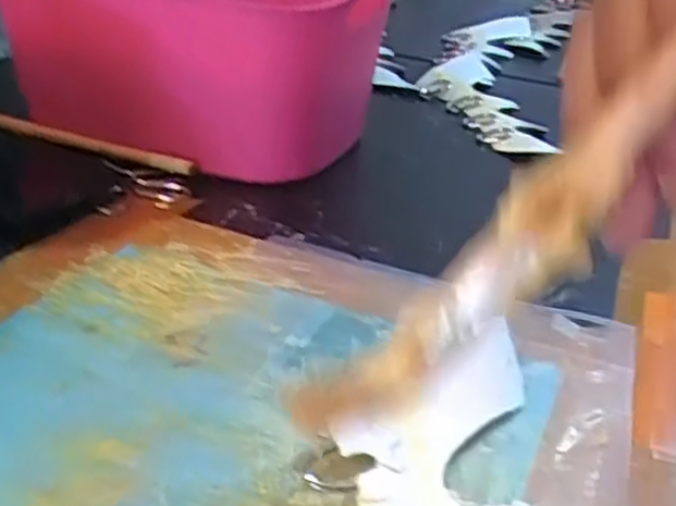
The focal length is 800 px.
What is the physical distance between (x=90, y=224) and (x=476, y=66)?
50.3 centimetres

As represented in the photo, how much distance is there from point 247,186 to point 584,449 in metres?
0.28

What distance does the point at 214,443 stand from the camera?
0.32 meters

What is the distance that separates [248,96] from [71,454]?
10.20 inches

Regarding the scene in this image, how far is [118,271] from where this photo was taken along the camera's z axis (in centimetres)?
42.1

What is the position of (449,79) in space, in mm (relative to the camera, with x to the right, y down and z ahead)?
(107, -167, 758)

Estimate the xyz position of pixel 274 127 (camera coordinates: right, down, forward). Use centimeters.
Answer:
(-4.1, -8.1, 51.4)

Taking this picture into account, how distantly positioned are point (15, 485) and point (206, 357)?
9.6 centimetres

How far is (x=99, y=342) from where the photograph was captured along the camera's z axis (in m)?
0.37

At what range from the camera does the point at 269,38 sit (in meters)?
0.46

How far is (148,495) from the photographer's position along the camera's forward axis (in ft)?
0.96

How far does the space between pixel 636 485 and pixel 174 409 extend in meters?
0.18

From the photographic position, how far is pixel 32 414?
323 mm

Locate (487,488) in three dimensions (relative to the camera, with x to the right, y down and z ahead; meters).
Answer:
(0.057, 0.089, 0.306)

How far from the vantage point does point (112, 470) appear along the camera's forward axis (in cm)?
30.0

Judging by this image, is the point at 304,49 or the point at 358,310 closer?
the point at 358,310

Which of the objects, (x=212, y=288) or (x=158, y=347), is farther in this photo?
(x=212, y=288)

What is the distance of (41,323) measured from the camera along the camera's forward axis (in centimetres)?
37.7

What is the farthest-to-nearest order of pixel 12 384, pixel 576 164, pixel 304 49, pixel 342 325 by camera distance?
1. pixel 304 49
2. pixel 342 325
3. pixel 12 384
4. pixel 576 164

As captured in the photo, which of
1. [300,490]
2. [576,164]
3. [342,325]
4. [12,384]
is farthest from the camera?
[342,325]

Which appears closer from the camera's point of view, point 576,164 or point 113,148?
point 576,164

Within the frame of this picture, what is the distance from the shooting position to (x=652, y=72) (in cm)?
15.3

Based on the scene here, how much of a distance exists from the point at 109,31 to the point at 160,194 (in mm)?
107
